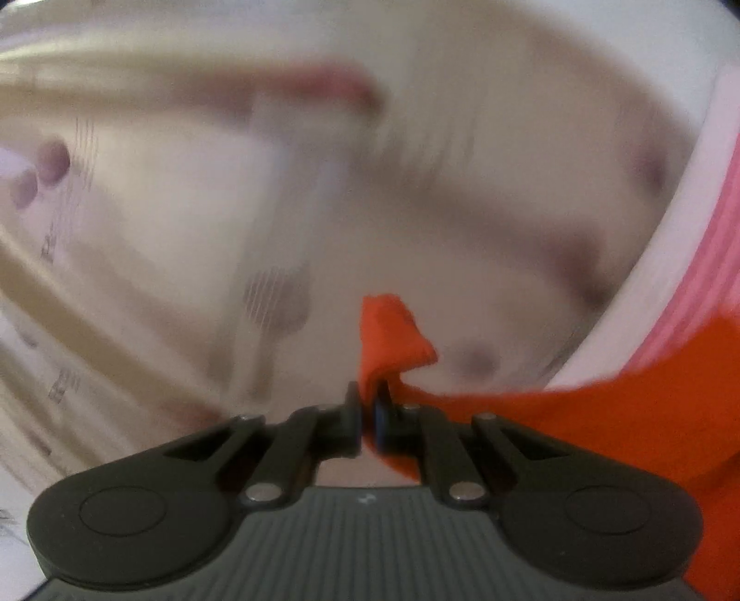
Seen from the camera, of the spot at [325, 61] and the spot at [220, 272] the further one is the spot at [220, 272].
The spot at [465, 134] lies at roughly 12 inches from the camera.
The direct distance between the spot at [325, 61] and the spot at [465, 134] works out to 6 inches.
The spot at [532, 100] lies at roughly 11 inches from the camera.
In camera coordinates, the spot at [638, 160] has a depth of 11 inches.
The spot at [457, 260] lies at roughly 15 inches from the camera.
